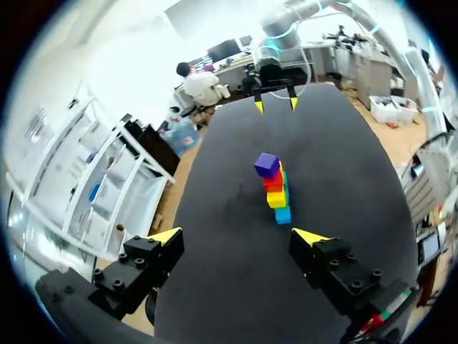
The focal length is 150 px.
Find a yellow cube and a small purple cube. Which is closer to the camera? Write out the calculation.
Yellow cube: at (275, 198), depth ≈ 26.3 cm
Small purple cube: at (268, 164), depth ≈ 23.8 cm
Depths: 23.8 < 26.3
Closer to the camera: small purple cube
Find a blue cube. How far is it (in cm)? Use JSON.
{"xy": [282, 213], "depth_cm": 29.7}
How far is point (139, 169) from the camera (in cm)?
177.1
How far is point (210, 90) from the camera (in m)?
1.83
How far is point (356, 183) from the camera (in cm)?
28.4
